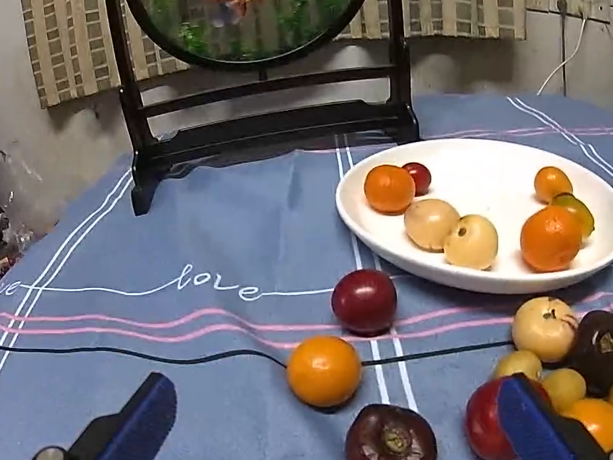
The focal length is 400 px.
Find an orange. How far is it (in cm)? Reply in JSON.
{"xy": [322, 371], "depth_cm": 19.0}
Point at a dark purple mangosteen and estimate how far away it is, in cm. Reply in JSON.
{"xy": [391, 445], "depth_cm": 16.4}
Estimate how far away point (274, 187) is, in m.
0.419
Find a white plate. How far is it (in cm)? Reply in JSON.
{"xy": [489, 281], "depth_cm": 22.3}
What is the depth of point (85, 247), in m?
0.355
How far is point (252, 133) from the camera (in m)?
0.481
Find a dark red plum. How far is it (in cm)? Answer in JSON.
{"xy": [363, 301], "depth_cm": 23.1}
